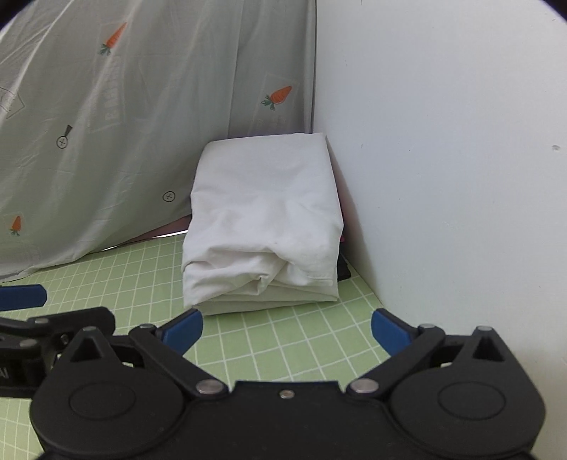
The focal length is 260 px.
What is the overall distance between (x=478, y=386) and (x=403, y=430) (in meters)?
0.025

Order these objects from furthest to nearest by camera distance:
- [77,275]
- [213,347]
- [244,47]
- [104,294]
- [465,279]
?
1. [77,275]
2. [104,294]
3. [244,47]
4. [213,347]
5. [465,279]

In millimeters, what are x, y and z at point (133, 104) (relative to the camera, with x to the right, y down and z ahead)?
(-274, -250, 356)

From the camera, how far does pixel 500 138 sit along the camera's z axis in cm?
14.5

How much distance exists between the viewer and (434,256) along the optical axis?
265 mm

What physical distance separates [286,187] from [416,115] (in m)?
0.228

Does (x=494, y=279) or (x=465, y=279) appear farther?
(x=465, y=279)

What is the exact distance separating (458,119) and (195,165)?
455 millimetres

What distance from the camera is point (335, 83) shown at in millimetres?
366

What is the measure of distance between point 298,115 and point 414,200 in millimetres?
314

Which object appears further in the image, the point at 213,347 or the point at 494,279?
the point at 213,347

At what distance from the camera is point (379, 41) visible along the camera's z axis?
0.237 meters

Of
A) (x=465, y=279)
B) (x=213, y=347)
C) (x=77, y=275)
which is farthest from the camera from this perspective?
(x=77, y=275)

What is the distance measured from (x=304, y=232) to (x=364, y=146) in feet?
0.495

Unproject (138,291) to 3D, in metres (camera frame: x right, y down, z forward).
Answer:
(-0.270, 0.079, 0.412)

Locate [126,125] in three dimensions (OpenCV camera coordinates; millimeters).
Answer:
(-294, -219, 372)

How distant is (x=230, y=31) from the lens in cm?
33.0

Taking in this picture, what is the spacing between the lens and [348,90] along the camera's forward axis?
33.7 centimetres

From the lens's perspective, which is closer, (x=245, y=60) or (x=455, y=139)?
(x=455, y=139)

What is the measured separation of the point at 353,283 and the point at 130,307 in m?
0.375

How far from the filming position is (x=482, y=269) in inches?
7.85

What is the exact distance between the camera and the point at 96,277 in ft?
1.462

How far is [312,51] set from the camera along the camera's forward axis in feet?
1.278
